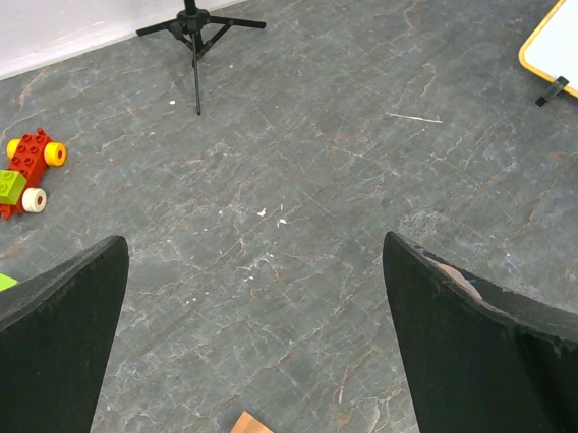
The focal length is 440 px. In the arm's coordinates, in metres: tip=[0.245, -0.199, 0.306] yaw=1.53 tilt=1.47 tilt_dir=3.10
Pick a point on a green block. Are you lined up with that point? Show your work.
Green block: pixel (2, 189)
Where the gripper would land if lowered vertically: (268, 390)
Gap right in the image ≈ -0.273 m
Gap up in the image ≈ 0.186 m
Image right, in the arm's axes = (cos(yaw), sin(yaw)) = (cos(1.53), sin(1.53)) = (0.041, 0.999)
Image up, in the arm's axes = (-sin(yaw), cos(yaw)) = (-0.999, 0.041)
Move = gap right · image right + gap up · image up = -0.273 · (0.041, 0.999) + 0.186 · (-0.999, 0.041) = (-0.197, -0.265) m
Goal = tip + move = (0.245, -0.199) + (-0.197, -0.265) = (0.048, -0.464) m
Length of the move = √((-0.197)² + (-0.265)²) = 0.330 m
Lined up (within 0.02 m)? 0.330 ≥ 0.02, so no
